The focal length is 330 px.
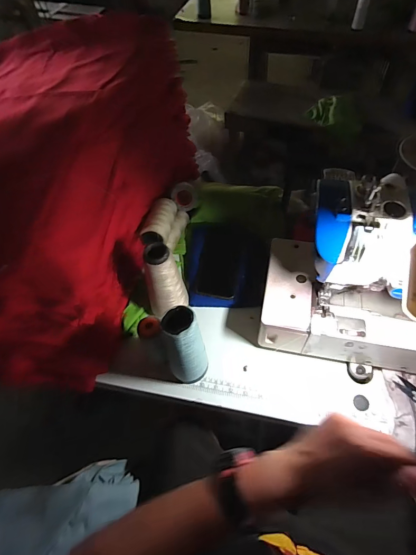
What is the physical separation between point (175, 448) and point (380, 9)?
1.89 m

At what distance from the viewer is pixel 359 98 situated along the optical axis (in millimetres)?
1660

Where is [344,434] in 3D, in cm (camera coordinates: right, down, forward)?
(12.6, 14.3, 30.5)

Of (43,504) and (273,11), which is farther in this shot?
(273,11)

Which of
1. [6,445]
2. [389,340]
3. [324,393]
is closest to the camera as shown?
[389,340]

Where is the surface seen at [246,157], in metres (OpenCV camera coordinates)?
(0.241, -0.734, 1.988)

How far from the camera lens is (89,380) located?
1.922 ft

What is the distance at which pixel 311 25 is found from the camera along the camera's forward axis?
1460 millimetres

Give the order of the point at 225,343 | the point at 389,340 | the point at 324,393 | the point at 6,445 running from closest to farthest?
the point at 389,340 < the point at 324,393 < the point at 225,343 < the point at 6,445

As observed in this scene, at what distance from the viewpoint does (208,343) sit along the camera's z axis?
61.9cm

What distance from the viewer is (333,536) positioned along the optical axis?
514 millimetres

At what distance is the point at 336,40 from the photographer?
162.5cm

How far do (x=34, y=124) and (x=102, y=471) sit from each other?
2.076 ft

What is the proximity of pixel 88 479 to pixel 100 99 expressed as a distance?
669 mm

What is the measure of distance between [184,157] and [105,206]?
38.1 cm

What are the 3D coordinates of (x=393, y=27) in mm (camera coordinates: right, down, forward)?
(842, -1130, 1427)

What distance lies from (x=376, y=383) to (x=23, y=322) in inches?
22.51

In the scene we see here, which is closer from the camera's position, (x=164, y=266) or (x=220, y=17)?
(x=164, y=266)

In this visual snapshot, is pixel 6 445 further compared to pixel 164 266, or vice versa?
pixel 6 445

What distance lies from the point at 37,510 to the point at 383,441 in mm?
626

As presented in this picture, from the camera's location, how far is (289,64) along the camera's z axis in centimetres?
204.3

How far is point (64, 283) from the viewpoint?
447 millimetres

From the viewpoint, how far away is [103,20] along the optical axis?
73.8 cm
